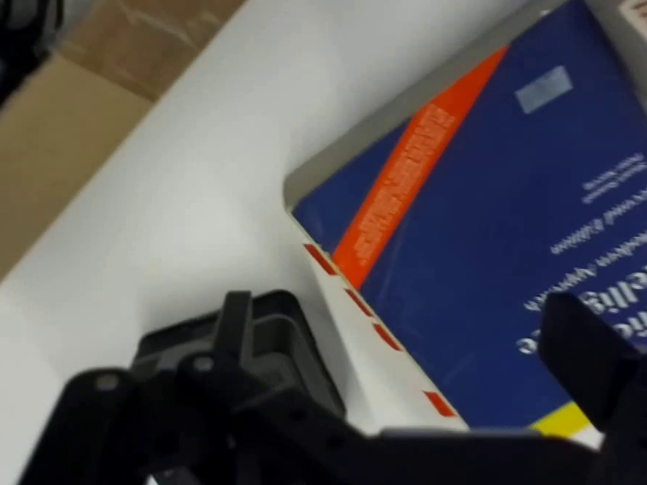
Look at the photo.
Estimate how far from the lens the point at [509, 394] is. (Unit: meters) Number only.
0.363
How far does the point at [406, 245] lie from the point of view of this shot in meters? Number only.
0.326
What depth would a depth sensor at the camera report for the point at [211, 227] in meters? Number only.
0.358
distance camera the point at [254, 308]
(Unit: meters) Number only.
0.366
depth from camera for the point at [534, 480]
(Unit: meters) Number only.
0.087
